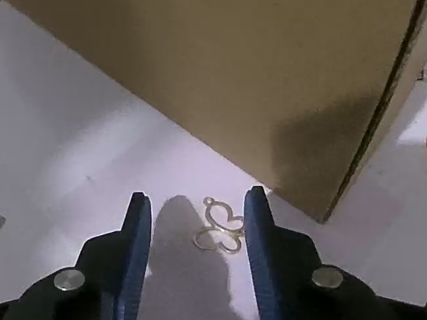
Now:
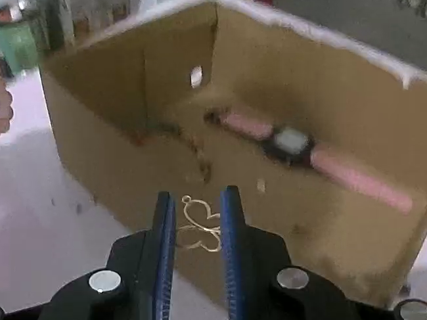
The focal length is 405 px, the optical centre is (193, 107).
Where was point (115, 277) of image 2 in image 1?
on the gripper
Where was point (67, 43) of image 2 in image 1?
out of view
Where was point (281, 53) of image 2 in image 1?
out of view
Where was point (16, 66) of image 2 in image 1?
out of view
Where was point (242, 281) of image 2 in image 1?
on the gripper
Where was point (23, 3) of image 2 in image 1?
out of view
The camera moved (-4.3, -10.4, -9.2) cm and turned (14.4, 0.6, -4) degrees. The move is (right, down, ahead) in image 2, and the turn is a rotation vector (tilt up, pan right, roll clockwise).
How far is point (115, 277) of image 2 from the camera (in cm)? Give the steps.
In image 1: it moves with the camera, so can't triangulate
Depth by eye ≈ 8.0 cm
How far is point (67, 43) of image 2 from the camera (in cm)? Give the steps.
In image 1: out of view, so can't triangulate
Depth by eye ≈ 151.3 cm
